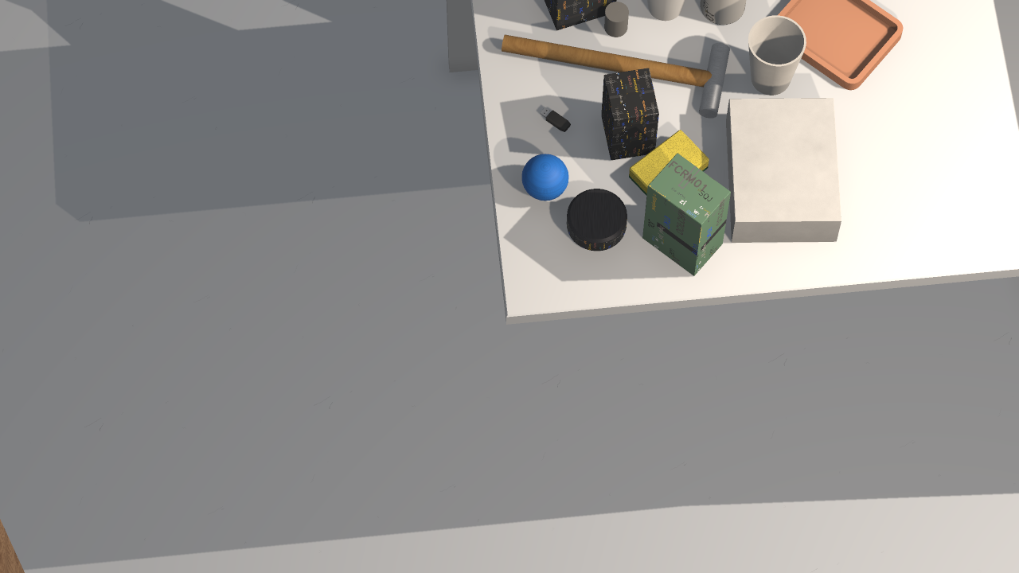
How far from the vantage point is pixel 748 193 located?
4.15m

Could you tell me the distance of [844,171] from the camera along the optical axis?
4.24m

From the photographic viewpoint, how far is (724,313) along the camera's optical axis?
5180mm

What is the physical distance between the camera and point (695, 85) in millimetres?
4286

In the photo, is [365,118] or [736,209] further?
[365,118]

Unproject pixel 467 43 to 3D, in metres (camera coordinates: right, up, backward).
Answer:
(-0.074, 0.433, -5.282)

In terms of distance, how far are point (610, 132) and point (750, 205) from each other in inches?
8.95

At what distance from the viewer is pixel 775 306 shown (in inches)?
204.14

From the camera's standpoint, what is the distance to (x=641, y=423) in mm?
5095

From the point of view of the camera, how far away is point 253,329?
5.17 m

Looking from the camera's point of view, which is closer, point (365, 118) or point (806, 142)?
point (806, 142)

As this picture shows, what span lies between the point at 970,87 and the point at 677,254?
51.6 cm

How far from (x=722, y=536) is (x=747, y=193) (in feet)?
3.36

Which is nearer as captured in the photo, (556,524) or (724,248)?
(724,248)

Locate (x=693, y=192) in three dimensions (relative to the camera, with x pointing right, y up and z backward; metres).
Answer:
(0.251, 0.128, -4.038)

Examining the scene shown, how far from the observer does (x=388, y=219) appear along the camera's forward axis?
5.25m

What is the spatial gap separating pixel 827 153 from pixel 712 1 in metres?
0.29
